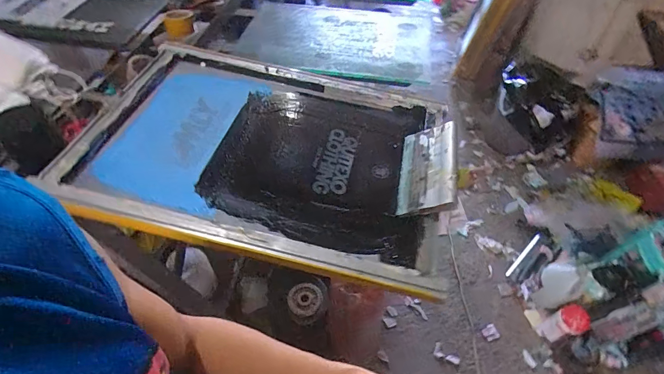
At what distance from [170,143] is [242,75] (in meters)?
0.28

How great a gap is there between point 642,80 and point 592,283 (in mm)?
1120

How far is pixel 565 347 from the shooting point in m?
1.33

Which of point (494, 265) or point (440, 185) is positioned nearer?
point (440, 185)

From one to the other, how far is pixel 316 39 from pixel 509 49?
4.978ft

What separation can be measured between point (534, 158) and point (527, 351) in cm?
102.8

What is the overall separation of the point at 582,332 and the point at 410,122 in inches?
40.66

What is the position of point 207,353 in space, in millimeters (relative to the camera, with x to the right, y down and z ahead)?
(-137, 182, 398)

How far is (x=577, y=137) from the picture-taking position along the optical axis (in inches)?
73.58

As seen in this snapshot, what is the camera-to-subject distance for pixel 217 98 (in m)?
0.87

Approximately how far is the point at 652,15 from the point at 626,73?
0.27m

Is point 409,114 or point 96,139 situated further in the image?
point 409,114

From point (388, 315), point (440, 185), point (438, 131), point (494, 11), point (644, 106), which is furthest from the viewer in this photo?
point (494, 11)

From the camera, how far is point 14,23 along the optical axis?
1.15 m

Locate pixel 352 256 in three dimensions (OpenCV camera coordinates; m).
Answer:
(0.036, 0.121, 0.634)

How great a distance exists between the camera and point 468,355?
138.1 centimetres

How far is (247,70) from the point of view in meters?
0.95

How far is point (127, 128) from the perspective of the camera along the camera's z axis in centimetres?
77.3

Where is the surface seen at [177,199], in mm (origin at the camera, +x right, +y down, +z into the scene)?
(-291, 24, 683)

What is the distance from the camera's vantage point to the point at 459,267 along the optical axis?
1624 millimetres

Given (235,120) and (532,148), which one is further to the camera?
(532,148)

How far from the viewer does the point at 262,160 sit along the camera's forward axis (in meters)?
0.78

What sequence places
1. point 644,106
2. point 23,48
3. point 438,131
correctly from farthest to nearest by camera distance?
point 644,106 → point 23,48 → point 438,131
